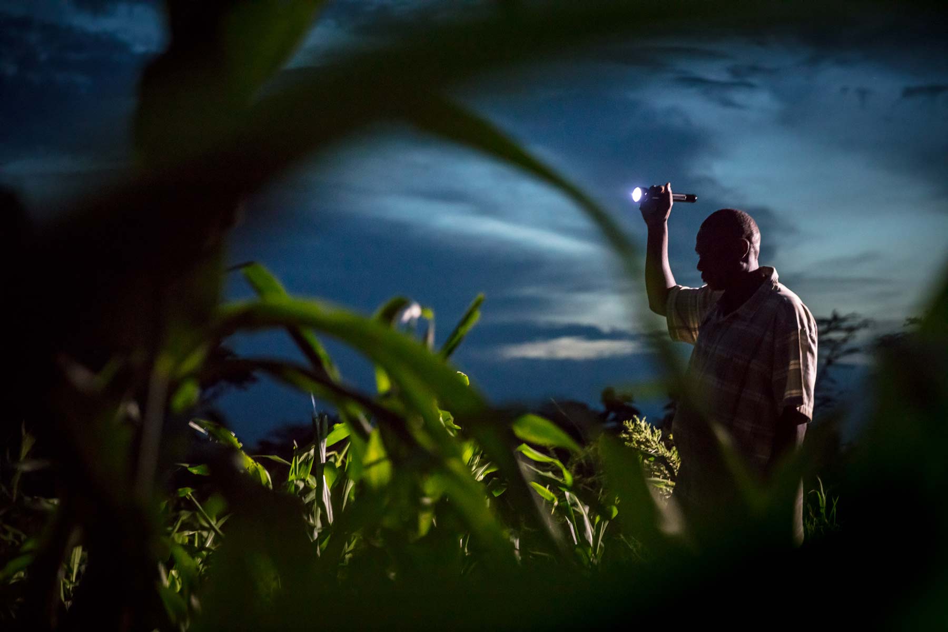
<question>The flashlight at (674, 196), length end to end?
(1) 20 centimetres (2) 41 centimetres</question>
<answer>1</answer>
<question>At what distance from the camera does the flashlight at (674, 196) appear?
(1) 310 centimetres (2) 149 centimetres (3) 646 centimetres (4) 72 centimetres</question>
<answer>1</answer>
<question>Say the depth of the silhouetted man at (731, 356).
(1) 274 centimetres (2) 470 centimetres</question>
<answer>1</answer>
